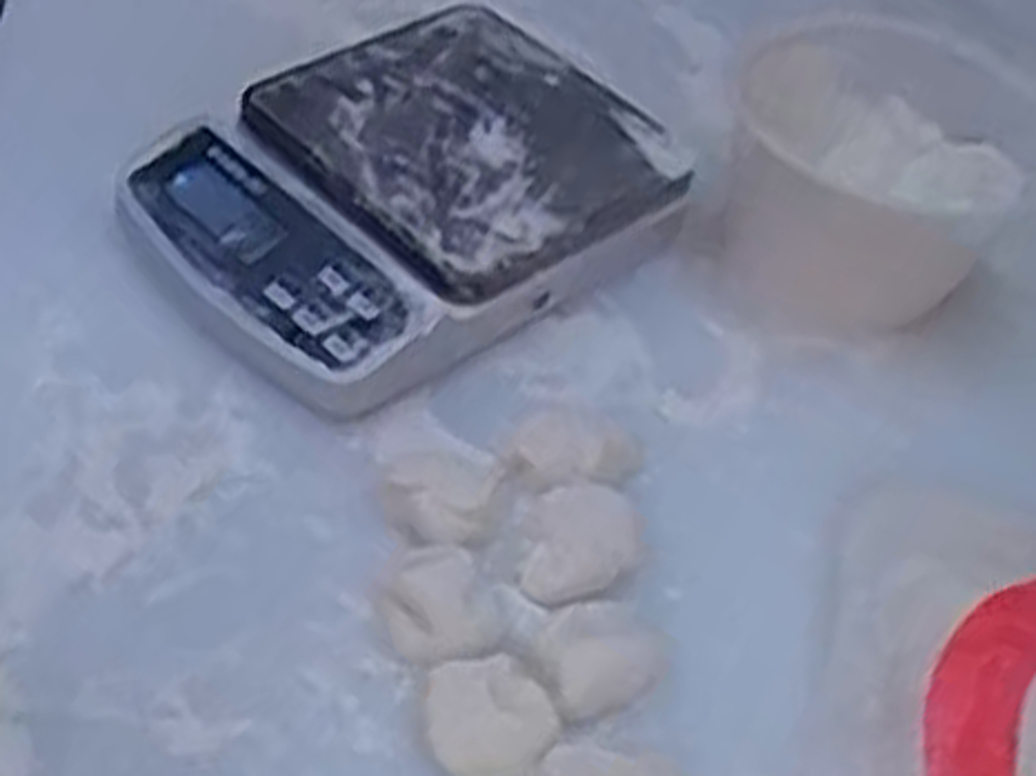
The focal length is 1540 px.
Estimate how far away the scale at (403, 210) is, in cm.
65.0
